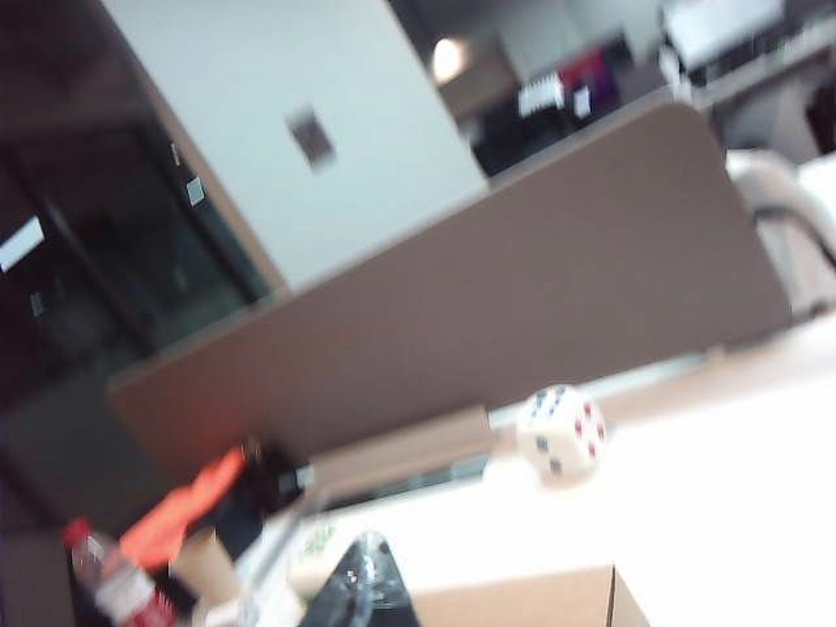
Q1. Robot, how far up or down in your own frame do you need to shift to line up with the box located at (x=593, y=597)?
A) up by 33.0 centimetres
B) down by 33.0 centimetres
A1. B)

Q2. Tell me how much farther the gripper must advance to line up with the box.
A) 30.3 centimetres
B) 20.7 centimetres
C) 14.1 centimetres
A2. B)

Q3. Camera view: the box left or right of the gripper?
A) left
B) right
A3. B)

